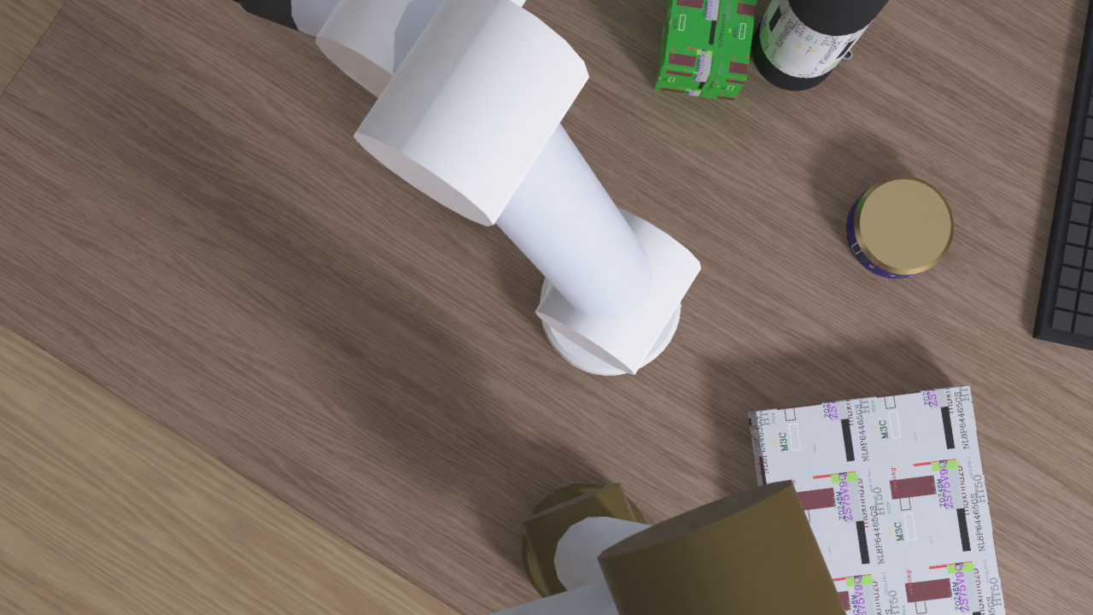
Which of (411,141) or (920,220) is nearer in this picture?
(411,141)

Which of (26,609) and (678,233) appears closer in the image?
(678,233)

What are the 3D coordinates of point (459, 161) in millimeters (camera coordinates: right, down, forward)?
(-44, -75, 652)

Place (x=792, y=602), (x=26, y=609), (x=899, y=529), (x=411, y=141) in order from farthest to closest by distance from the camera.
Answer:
(x=26, y=609) > (x=899, y=529) > (x=411, y=141) > (x=792, y=602)

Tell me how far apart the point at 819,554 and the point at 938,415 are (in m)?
0.621

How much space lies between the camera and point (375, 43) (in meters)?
0.706

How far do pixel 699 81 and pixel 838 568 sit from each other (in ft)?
1.375

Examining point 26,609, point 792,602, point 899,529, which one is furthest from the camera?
point 26,609

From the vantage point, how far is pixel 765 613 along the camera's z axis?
1.491 ft

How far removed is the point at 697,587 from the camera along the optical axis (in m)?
0.457

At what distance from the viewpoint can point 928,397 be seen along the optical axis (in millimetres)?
1060

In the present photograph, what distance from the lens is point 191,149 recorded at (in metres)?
1.111

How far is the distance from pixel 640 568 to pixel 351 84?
0.744 m

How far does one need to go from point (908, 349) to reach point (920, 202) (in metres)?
0.126

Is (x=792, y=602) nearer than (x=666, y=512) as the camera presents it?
Yes

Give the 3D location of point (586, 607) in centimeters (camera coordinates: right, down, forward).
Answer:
(1.6, 12.1, 51.6)

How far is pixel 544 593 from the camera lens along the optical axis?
1040 millimetres

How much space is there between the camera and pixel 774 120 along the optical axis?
1122mm

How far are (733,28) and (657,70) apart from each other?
0.084 metres

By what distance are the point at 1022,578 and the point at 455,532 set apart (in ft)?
1.576

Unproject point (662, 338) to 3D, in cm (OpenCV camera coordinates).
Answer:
(9.6, 2.6, 106.4)

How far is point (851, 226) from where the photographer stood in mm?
1088

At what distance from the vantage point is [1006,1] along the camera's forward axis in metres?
1.138
